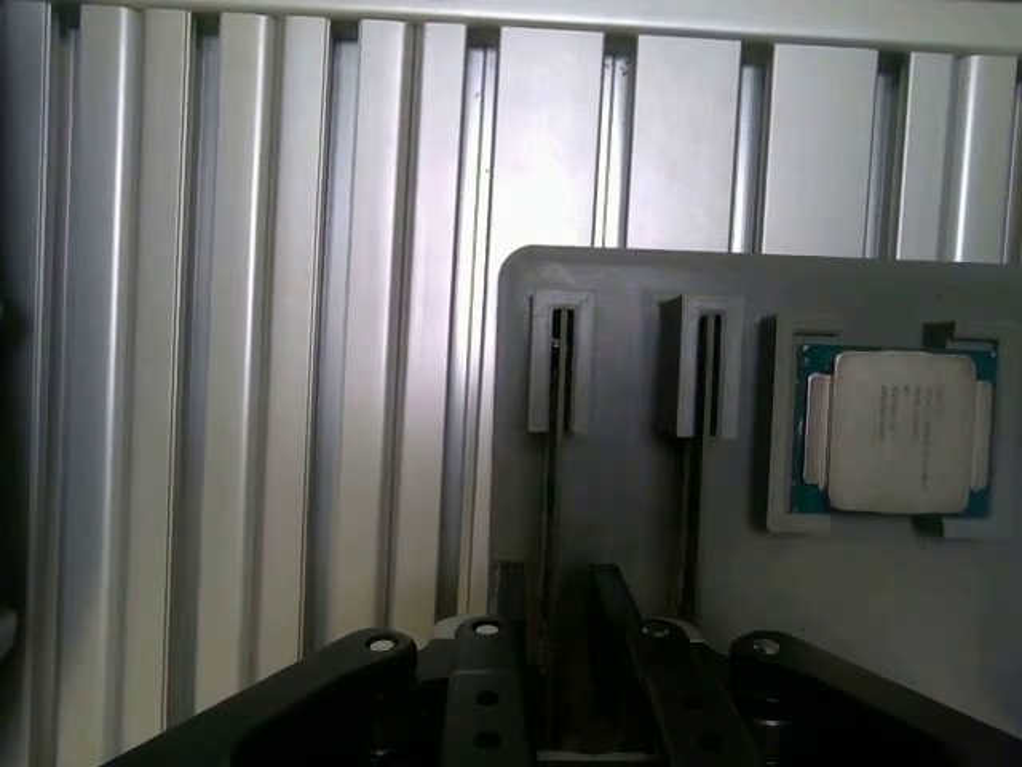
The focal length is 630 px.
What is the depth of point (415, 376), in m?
0.186
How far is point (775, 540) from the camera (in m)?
0.177
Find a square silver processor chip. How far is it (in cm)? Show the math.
Location: (903, 406)
Edges: (897, 513), (906, 352)
Apparent size = √((906 - 897)² + (513 - 352)²) = 161 px
Actual size ≈ 4.2 cm
Depth = focal length · actual size / apparent size = 630 · 4.2 / 161 = 16.4 cm
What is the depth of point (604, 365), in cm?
17.5
